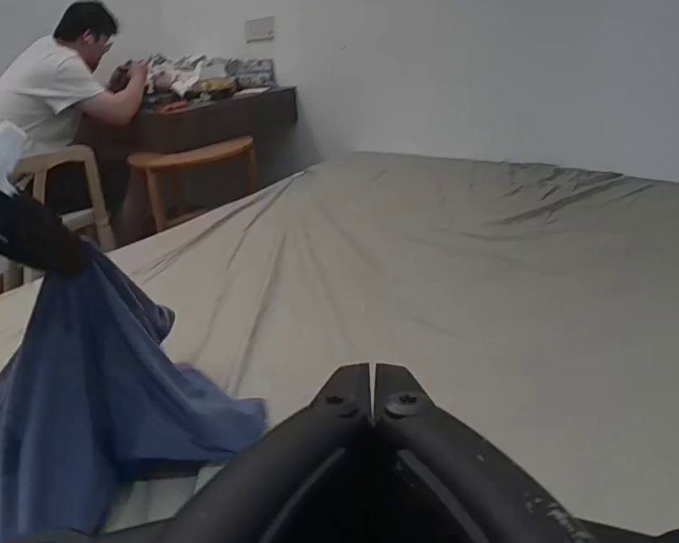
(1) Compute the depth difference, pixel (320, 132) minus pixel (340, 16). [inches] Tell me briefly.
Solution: Pixel (320, 132) sits 11.4 in further back.
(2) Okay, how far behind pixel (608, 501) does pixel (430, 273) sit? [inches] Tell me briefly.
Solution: Just about 17.9 in.
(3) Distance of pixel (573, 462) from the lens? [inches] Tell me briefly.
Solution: Around 17.4 in.
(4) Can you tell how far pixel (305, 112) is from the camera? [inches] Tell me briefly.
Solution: Estimated at 70.6 in.
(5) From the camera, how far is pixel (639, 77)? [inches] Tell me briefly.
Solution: The depth is 40.3 in.
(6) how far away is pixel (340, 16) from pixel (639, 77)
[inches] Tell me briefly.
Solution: Roughly 41.0 in.
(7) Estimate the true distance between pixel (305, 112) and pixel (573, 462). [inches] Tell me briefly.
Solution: ~64.4 in
